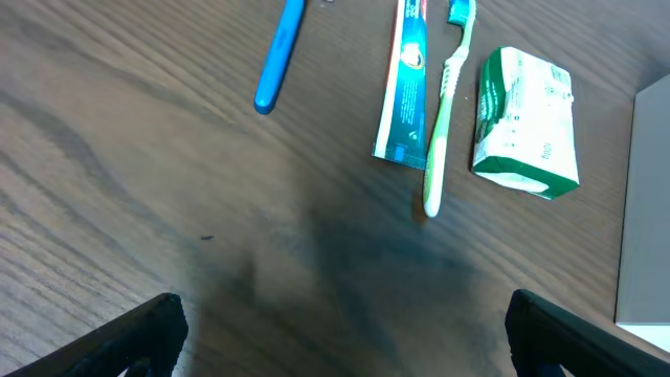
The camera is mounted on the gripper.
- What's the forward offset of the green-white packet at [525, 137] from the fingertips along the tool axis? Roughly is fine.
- Around 0.11 meters.
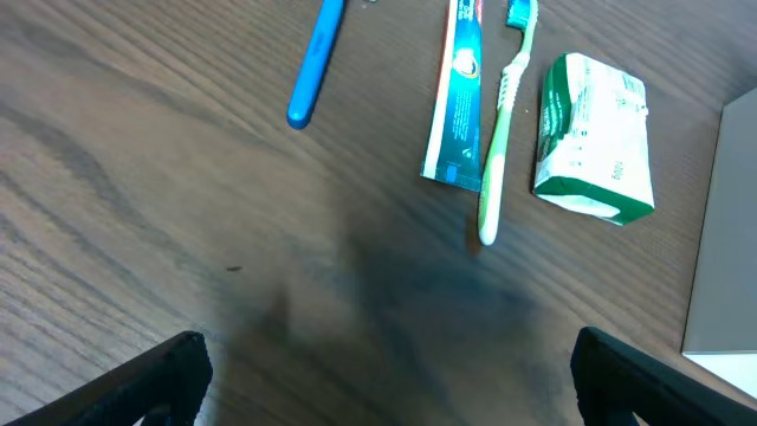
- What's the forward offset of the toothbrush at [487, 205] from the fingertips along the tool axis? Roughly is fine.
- Around 0.10 meters.
